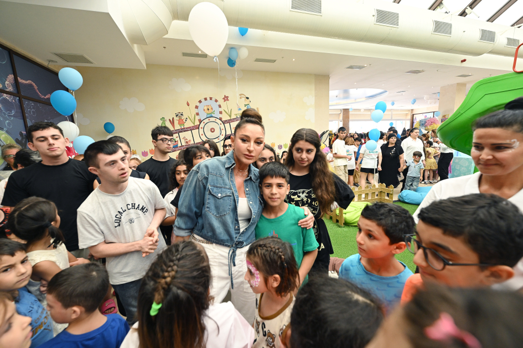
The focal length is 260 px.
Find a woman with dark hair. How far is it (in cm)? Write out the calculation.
Position in the image: (227, 212)
Opposite edges: (219, 301), (244, 111)
Size in the image = √((244 − 219)² + (301 − 111)²) = 192 px
Real size ≈ 122.2 cm
Depth = focal length × real size ÷ size in the image = 260 × 122.2 ÷ 192 = 165.5 cm
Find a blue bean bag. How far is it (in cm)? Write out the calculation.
Position in the image: (414, 195)
Opposite edges: (398, 199), (431, 188)
Size in the image = √((431 − 398)² + (199 − 188)²) = 35 px
Real size ≈ 64.7 cm
Depth = focal length × real size ÷ size in the image = 260 × 64.7 ÷ 35 = 480.6 cm
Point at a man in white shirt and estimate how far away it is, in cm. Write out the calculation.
Position in the image: (122, 221)
Opposite edges: (105, 140), (133, 321)
Size in the image = √((133 − 105)² + (321 − 140)²) = 183 px
Real size ≈ 117.7 cm
Depth = focal length × real size ÷ size in the image = 260 × 117.7 ÷ 183 = 167.2 cm
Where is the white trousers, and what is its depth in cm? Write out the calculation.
Position in the image: (224, 279)
Opposite edges: (213, 244), (252, 322)
Size in the image = √((252 − 213)² + (322 − 244)²) = 87 px
Real size ≈ 55.4 cm
Depth = focal length × real size ÷ size in the image = 260 × 55.4 ÷ 87 = 165.6 cm
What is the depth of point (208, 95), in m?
6.303
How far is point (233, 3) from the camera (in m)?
3.654
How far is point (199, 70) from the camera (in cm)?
618.6
